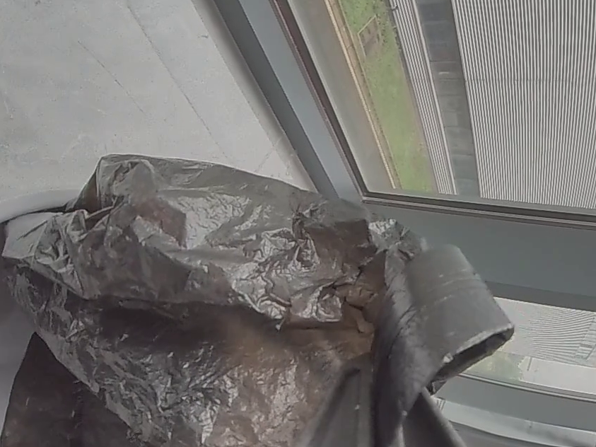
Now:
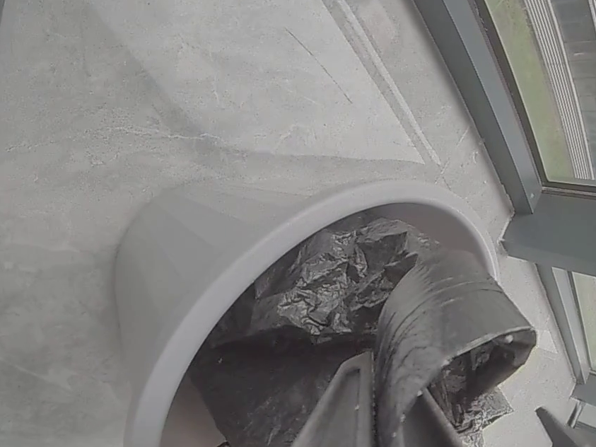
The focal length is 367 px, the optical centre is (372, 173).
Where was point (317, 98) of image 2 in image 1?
[107, 110]
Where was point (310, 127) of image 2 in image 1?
[99, 138]
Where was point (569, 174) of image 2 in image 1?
[387, 185]
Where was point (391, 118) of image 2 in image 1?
[188, 130]
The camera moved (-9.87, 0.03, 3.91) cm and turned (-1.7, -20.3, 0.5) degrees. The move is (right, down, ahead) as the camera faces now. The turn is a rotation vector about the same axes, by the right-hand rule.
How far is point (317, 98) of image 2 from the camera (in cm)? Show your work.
In image 1: (107, 110)
Lens distortion: too large to triangulate
Estimated depth ≈ 40.3 cm
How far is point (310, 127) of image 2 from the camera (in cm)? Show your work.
In image 1: (99, 138)
Lens distortion: too large to triangulate
Estimated depth ≈ 40.0 cm
